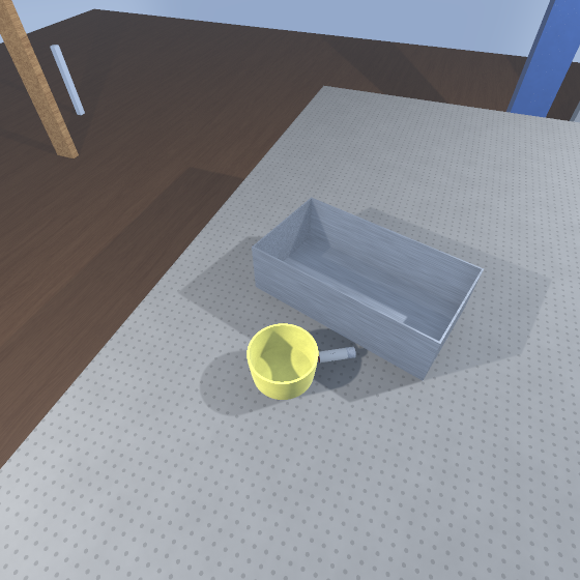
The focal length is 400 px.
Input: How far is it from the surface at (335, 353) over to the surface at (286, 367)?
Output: About 4 in.
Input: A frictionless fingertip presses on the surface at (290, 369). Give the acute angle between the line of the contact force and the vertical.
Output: About 0 degrees.
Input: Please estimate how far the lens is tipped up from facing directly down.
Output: About 42 degrees.
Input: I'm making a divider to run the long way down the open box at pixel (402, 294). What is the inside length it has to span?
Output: About 15 in.
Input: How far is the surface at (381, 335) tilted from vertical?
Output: About 0 degrees.
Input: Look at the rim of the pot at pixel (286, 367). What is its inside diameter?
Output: About 5 in.
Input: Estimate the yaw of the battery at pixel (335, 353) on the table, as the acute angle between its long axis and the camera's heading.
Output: About 81 degrees.
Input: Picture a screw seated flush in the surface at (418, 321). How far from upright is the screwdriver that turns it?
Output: About 0 degrees.
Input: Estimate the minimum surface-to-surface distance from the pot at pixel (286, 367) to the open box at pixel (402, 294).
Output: About 3 in.
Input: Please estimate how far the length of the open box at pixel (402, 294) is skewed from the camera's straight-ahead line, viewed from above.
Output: About 53 degrees.
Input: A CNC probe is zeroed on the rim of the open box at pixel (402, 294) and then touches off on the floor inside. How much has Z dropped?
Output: About 5 in.
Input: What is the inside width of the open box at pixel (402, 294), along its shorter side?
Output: About 8 in.
